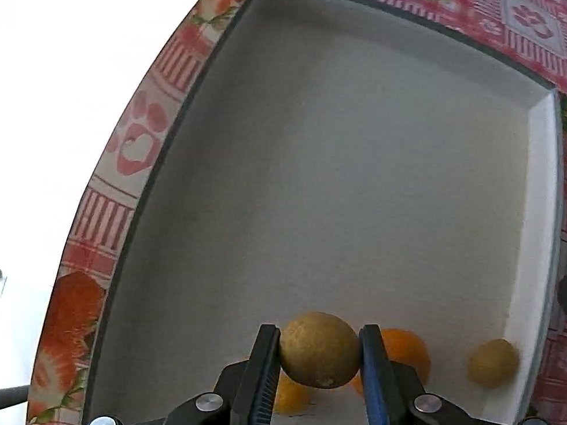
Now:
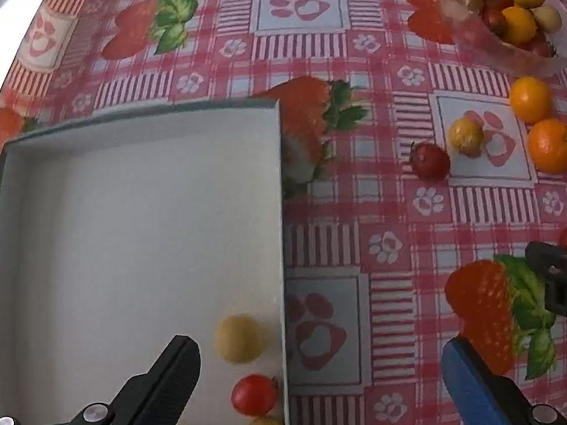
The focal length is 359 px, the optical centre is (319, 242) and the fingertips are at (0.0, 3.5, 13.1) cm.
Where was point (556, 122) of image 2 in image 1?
out of view
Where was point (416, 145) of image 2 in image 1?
out of view
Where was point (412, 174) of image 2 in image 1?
out of view
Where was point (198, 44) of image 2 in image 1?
[458, 7]
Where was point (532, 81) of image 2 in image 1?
out of view
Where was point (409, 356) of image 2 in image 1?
out of view
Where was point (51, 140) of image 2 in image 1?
out of view
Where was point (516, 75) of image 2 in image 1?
out of view
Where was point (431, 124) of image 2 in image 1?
out of view
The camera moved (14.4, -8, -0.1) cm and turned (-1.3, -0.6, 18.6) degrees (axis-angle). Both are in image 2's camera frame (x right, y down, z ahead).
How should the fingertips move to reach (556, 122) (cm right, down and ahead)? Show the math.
Same point in image 1: out of view, so can't triangulate
Estimated depth ≈ 19.4 cm
Right of the camera ≈ 16.0 cm
Down from the camera ≈ -8.1 cm
Offset = (right, down, depth) − fingertips = (16.0, -8.1, 19.4) − (0.0, 3.5, 13.1) = (16.0, -11.6, 6.3) cm
Is that point where the fingertips would close? no
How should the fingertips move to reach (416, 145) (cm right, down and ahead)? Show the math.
Same point in image 1: out of view, so can't triangulate
Estimated depth ≈ 20.4 cm
Right of the camera ≈ 5.8 cm
Down from the camera ≈ -5.8 cm
Offset = (right, down, depth) − fingertips = (5.8, -5.8, 20.4) − (0.0, 3.5, 13.1) = (5.8, -9.3, 7.3) cm
Is that point where the fingertips would close? no
